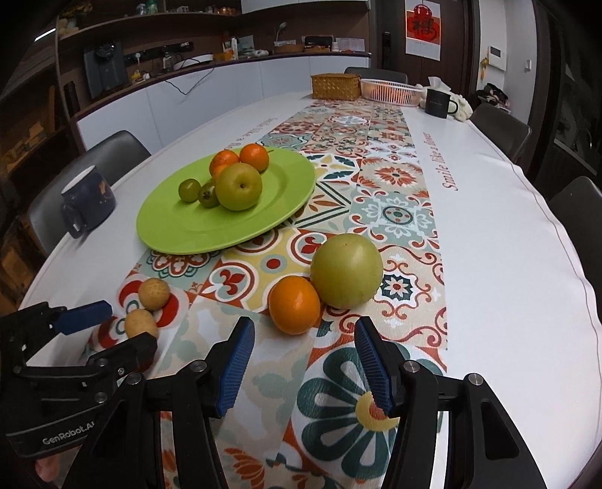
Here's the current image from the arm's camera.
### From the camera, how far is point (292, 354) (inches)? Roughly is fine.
5 inches.

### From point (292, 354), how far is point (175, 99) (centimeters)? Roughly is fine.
134 centimeters.

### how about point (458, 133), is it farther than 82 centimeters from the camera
No.

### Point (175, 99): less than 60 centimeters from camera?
No.

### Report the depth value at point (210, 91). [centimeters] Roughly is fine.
107 centimeters.

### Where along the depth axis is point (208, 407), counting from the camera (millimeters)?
61 millimeters.

